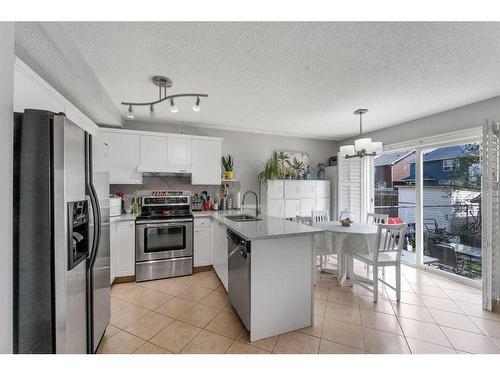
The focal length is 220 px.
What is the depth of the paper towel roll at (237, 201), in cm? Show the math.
Edge pixels: (237, 191), (237, 209)
Real span ≈ 35.4 cm
Span in pixels = 209 − 191 = 18 px
Depth = focal length × real span ÷ span in pixels = 220 × 35.4 ÷ 18 = 432.7 cm
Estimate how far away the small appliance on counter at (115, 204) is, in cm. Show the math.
Edge pixels: (115, 195), (115, 216)
Real span ≈ 30.5 cm
Span in pixels = 216 − 195 = 21 px
Depth = focal length × real span ÷ span in pixels = 220 × 30.5 ÷ 21 = 319.5 cm
